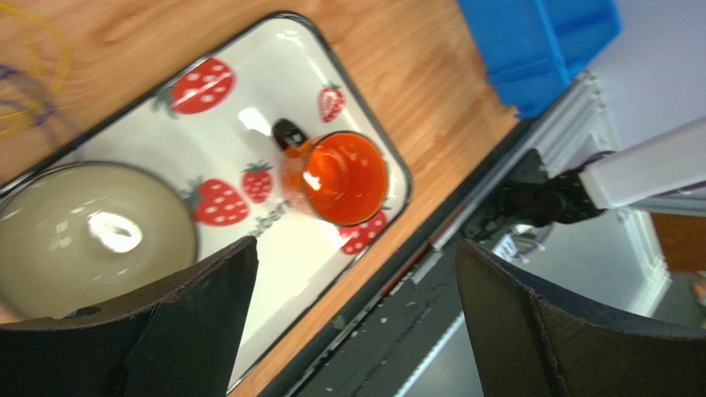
Q1. What distance along the pointing axis separates the jaws from the strawberry-print tray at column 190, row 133?
(A) 3.8 in
(B) 7.3 in
A1. (B)

Q2. How far to go forward till I'm level with the orange mug?
(A) 7.8 in
(B) 18.3 in
(C) 28.0 in
(D) 12.0 in
A2. (A)

Q3. If we only count the gripper's forward direction, how far is the blue bin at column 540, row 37 from the fingertips?
(A) 48.4 in
(B) 25.5 in
(C) 13.4 in
(D) 92.0 in
A3. (C)

